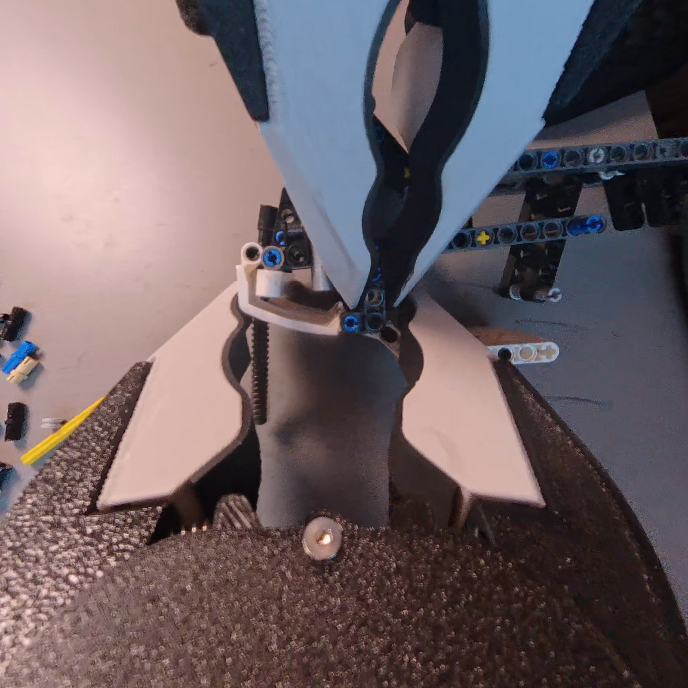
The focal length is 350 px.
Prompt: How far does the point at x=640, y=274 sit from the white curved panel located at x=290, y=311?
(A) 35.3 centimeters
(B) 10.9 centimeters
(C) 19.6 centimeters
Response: C

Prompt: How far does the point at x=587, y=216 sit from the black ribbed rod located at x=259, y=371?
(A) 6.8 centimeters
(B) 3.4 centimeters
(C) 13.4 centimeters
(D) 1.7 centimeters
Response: C

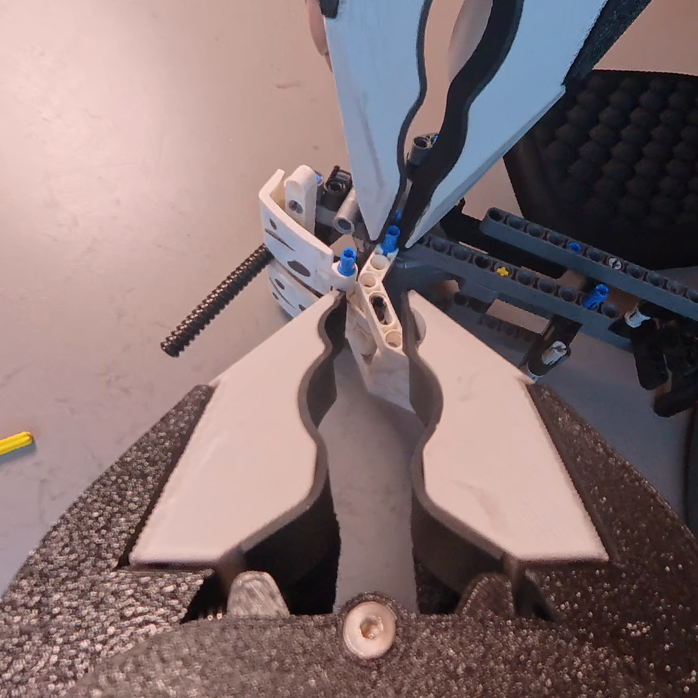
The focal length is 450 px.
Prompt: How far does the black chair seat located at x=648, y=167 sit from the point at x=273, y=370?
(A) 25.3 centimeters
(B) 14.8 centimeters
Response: A

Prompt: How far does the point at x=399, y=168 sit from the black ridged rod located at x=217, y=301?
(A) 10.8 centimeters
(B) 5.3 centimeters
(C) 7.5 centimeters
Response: C

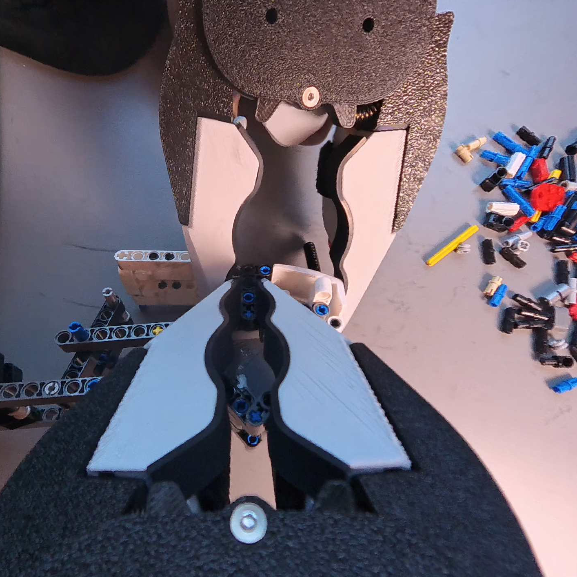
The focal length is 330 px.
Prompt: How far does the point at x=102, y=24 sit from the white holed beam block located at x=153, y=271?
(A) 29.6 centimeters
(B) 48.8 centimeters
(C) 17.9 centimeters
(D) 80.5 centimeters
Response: C

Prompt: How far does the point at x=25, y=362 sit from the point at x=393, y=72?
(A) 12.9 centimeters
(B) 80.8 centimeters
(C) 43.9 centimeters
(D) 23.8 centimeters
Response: D

